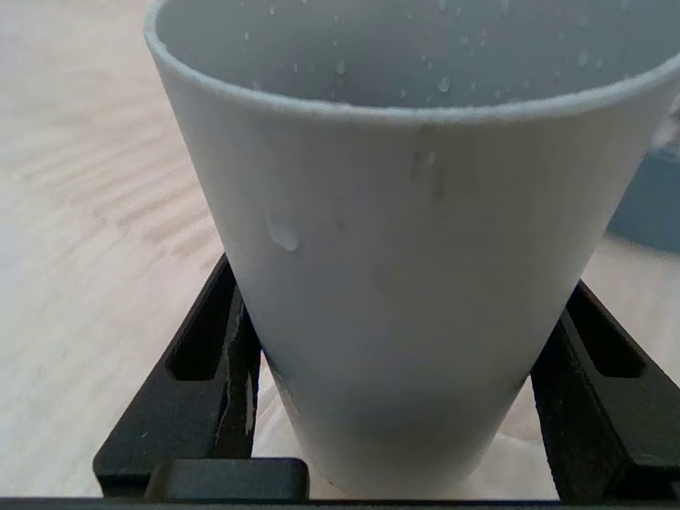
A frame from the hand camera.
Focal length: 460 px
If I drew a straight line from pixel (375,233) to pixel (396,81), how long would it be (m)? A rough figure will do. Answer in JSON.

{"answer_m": 0.07}

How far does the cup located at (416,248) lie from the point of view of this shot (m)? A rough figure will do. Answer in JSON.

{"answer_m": 0.05}

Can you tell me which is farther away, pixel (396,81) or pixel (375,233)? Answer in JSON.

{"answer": "pixel (396,81)"}

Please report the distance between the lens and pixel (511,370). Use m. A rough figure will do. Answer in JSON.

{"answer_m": 0.08}

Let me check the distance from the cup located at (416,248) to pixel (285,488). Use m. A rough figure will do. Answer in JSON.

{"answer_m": 0.03}

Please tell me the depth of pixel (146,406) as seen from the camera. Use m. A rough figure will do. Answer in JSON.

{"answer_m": 0.07}

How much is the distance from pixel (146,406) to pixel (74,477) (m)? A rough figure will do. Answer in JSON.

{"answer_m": 0.11}

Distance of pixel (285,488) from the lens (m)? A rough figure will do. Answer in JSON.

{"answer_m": 0.06}

